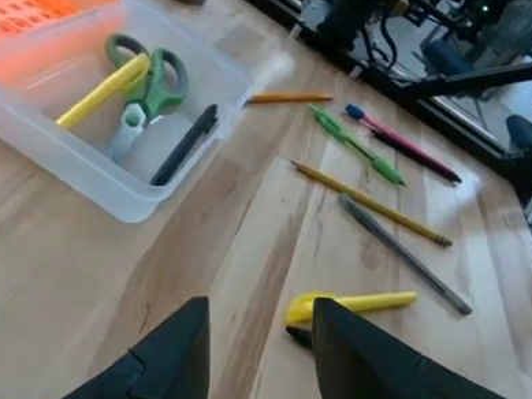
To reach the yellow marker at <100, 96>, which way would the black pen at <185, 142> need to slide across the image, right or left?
left
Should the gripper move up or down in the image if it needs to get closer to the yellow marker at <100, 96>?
up
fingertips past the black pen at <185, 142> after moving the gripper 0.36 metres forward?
yes
